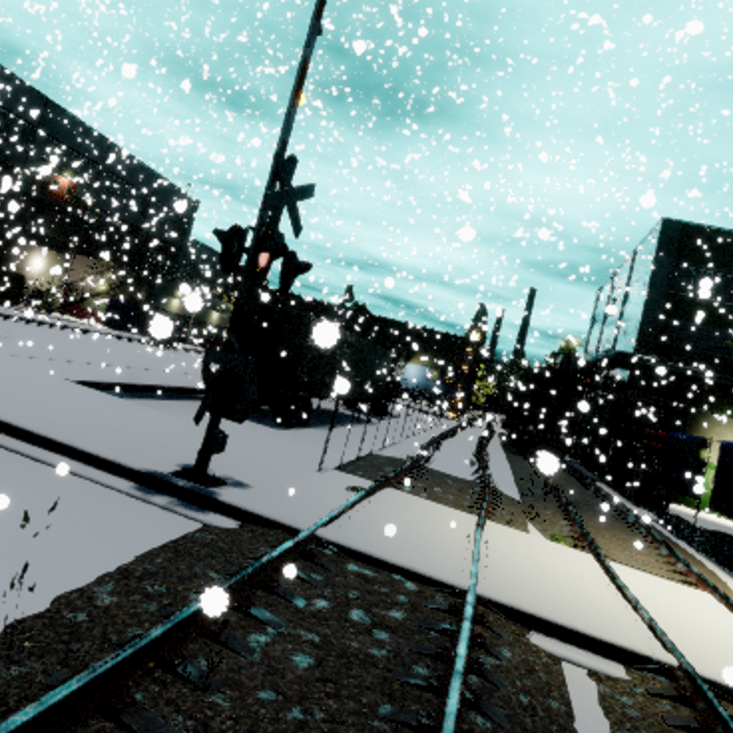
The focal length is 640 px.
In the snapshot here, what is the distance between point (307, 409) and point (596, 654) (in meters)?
17.2

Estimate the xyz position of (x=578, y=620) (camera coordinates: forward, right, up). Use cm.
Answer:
(835, 254, -299)

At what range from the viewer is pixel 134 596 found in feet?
19.0

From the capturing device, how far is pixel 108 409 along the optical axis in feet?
43.8

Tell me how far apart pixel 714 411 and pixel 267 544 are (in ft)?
110

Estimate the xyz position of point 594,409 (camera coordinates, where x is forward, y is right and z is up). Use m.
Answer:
(48.76, 16.72, -2.80)

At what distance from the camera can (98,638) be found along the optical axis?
4.90 meters

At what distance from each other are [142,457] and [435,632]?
5381 millimetres

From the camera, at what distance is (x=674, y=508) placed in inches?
1260

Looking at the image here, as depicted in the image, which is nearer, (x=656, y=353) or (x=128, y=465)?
(x=128, y=465)

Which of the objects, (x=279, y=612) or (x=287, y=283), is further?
(x=287, y=283)

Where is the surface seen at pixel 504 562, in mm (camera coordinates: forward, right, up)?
(10331, 2077, -2896)

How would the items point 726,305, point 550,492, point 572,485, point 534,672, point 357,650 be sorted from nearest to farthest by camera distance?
point 357,650, point 534,672, point 550,492, point 572,485, point 726,305

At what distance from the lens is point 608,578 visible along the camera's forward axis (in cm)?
1141

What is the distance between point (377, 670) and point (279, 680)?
100 cm

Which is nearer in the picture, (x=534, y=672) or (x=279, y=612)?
(x=279, y=612)

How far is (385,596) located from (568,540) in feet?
26.1

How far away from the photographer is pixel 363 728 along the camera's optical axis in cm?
487

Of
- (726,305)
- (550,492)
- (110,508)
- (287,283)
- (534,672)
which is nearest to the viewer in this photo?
(534,672)

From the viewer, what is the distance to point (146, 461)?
9.92 meters

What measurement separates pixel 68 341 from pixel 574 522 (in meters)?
23.7

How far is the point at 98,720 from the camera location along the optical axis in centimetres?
404

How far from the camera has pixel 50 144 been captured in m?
45.2
